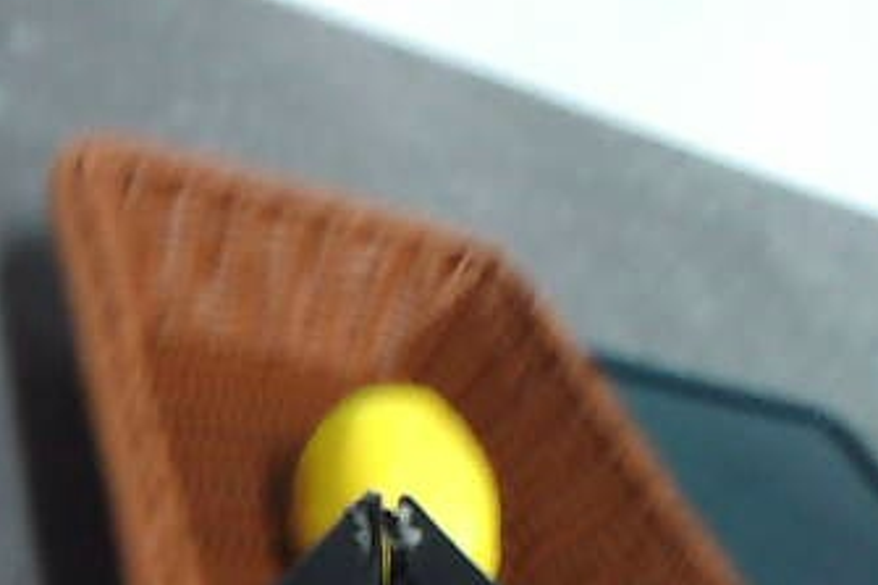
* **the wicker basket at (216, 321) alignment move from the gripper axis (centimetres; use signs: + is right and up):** [-6, -9]
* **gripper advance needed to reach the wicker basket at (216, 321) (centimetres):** 28
